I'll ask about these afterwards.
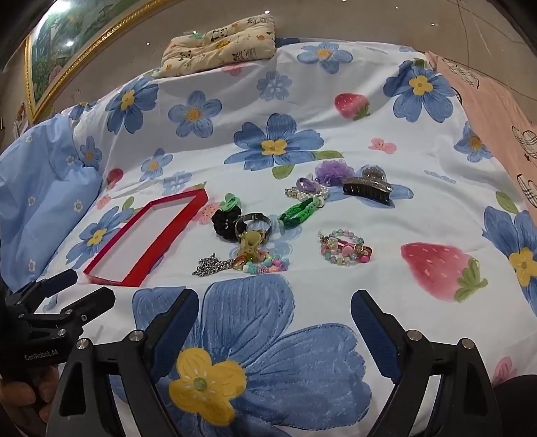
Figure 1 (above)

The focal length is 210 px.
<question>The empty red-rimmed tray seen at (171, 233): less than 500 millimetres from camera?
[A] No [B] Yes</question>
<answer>[B] Yes</answer>
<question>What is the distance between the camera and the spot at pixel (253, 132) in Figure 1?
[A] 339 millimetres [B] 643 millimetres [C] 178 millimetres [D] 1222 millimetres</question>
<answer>[B] 643 millimetres</answer>
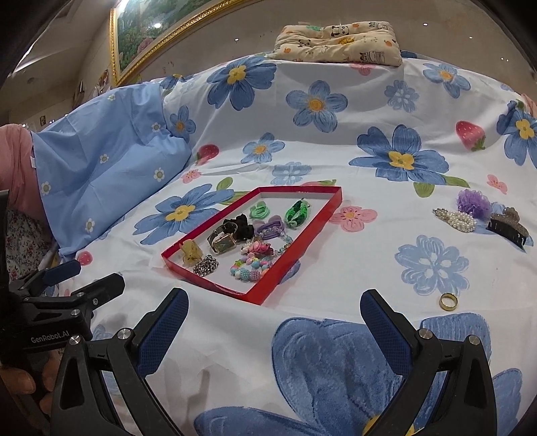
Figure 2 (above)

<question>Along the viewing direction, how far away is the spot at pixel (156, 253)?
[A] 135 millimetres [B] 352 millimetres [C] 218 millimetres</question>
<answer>[B] 352 millimetres</answer>
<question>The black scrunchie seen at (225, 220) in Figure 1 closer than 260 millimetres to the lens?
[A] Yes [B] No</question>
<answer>[B] No</answer>
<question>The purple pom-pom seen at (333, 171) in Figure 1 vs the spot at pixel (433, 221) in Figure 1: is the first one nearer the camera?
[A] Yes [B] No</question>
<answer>[B] No</answer>
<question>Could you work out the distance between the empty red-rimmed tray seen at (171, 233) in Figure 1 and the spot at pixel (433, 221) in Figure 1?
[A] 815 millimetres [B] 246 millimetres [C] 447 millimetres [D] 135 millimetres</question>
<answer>[C] 447 millimetres</answer>
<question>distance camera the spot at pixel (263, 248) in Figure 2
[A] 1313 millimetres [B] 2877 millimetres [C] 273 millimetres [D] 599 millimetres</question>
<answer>[C] 273 millimetres</answer>
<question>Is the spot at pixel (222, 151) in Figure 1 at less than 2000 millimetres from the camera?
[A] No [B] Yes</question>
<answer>[B] Yes</answer>
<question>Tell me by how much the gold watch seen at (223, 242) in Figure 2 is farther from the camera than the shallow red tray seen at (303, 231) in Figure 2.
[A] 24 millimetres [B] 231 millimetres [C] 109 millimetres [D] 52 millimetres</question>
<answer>[D] 52 millimetres</answer>
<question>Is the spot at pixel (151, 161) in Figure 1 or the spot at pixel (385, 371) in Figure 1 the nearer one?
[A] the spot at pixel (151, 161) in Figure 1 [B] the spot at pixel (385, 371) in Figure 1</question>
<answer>[B] the spot at pixel (385, 371) in Figure 1</answer>
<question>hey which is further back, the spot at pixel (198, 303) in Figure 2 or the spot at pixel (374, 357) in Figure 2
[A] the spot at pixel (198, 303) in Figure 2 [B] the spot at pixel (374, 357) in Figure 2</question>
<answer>[A] the spot at pixel (198, 303) in Figure 2</answer>
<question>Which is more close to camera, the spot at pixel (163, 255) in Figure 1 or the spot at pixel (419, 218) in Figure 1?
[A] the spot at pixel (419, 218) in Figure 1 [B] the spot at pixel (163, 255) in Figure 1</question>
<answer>[A] the spot at pixel (419, 218) in Figure 1</answer>
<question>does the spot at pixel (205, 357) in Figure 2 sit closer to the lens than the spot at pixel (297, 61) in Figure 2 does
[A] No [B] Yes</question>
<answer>[B] Yes</answer>
